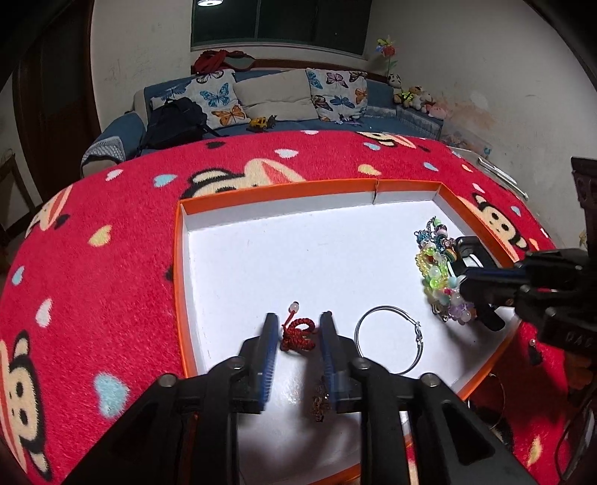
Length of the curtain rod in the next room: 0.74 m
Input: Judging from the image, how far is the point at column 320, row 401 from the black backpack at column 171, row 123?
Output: It's about 137.3 centimeters.
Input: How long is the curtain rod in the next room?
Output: 0.74 m
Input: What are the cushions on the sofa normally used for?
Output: They are used to support people and make sitting more comfortable.
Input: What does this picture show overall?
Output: Your gripper is over a shallow tray holding a few pieces of jewelry on a table with a red patterned cover, with another gripper at the right and a sofa in the background.
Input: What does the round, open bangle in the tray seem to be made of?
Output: Silver-coloured metal
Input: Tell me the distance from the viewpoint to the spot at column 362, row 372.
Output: Depth: 7.4 centimeters.
